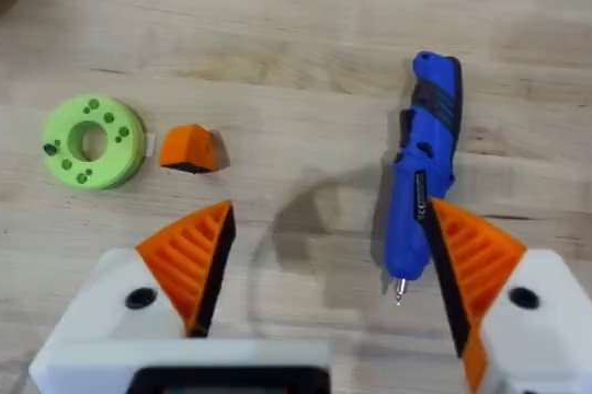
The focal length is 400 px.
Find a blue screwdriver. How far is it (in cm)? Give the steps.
Location: (431, 120)
Endpoints: (409, 280), (439, 55)
Apparent size = sqrt((439 - 409)^2 + (280 - 55)^2) = 227 px
Real size: about 20.2 cm
Depth = focal length * real size / apparent size = 400 * 20.2 / 227 = 35.6 cm
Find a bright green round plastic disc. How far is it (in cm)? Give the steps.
Location: (88, 111)
Endpoints: (43, 141), (145, 141)
Apparent size = 145 - 43 = 102 px
Real size: about 9.1 cm
Depth = focal length * real size / apparent size = 400 * 9.1 / 102 = 35.7 cm
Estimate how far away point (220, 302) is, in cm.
38.4
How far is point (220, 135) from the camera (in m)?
0.389
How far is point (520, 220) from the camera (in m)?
0.387
